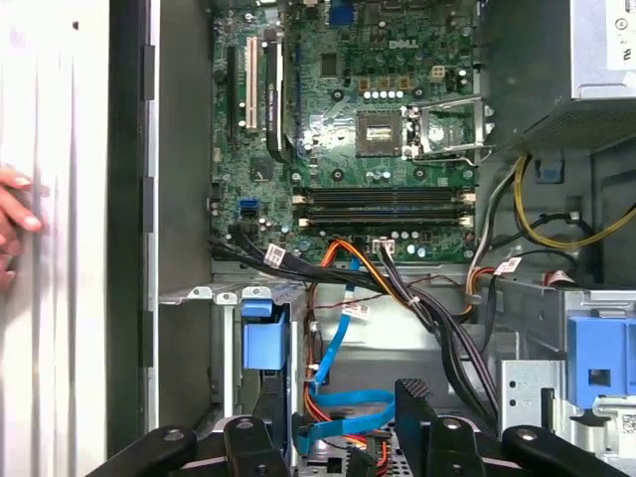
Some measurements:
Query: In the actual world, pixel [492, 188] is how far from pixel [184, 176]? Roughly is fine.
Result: From pixel [492, 188] to pixel [184, 176] it is 11 inches.
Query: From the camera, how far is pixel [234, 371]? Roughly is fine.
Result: Pixel [234, 371] is at a depth of 9 inches.
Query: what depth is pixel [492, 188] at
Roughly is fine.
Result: Relative to the camera, pixel [492, 188] sits at a depth of 14 inches.
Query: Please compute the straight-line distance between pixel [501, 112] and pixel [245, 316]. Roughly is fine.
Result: A straight line from pixel [501, 112] to pixel [245, 316] would be 10 inches long.
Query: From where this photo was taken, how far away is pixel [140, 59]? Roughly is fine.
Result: The estimated depth of pixel [140, 59] from the camera is 9 inches.
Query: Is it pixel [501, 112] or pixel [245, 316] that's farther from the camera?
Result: Of the pair pixel [501, 112] and pixel [245, 316], the one farther out is pixel [501, 112].
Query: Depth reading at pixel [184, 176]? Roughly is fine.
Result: The camera's distance to pixel [184, 176] comes out to 12 inches.
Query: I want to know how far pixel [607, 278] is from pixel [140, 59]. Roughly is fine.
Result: The distance separating pixel [607, 278] and pixel [140, 59] is roughly 15 inches.
